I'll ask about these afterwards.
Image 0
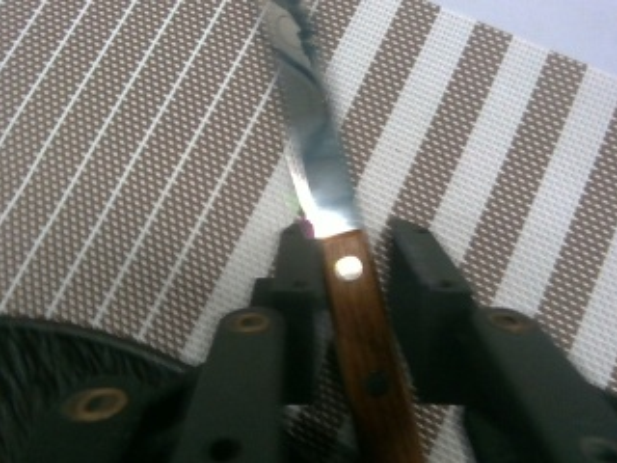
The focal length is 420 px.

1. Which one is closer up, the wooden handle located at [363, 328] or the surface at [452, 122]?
The wooden handle located at [363, 328].
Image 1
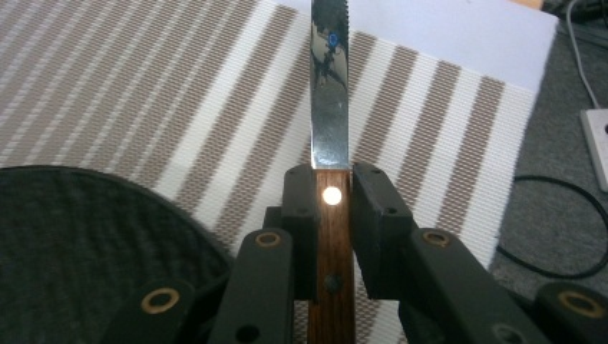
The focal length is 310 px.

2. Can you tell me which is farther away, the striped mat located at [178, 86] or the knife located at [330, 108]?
The striped mat.
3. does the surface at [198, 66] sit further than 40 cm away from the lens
No.
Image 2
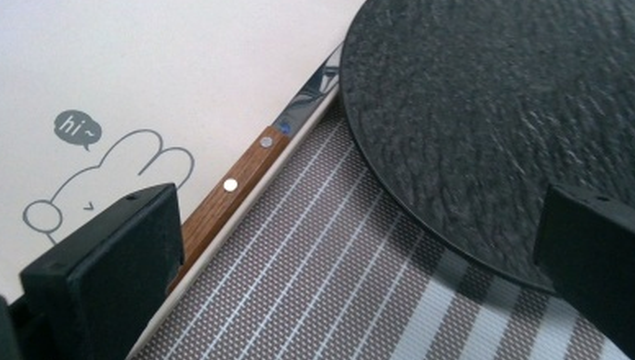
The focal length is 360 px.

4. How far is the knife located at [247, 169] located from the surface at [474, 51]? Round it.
14 cm.
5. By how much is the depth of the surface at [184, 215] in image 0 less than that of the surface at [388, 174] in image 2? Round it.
3 cm.
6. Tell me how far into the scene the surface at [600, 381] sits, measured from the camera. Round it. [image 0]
10 cm.
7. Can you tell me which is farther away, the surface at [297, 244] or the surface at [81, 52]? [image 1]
The surface at [81, 52].
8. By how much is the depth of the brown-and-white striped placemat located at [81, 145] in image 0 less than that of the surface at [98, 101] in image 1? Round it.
4 cm.
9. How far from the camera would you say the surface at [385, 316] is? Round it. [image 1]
13 cm.
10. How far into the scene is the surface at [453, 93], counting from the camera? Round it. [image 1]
15 cm.
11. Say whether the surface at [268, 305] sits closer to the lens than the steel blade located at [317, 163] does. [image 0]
Yes.
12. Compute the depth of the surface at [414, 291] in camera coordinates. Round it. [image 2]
15 cm.
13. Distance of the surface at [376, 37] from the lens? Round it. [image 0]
12 cm.
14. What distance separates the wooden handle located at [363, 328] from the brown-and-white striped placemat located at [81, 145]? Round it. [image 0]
9 cm.
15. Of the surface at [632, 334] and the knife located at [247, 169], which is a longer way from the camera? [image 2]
The knife located at [247, 169].
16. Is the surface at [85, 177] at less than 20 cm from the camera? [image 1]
Yes.
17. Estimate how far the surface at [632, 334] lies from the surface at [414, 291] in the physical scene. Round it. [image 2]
9 cm.
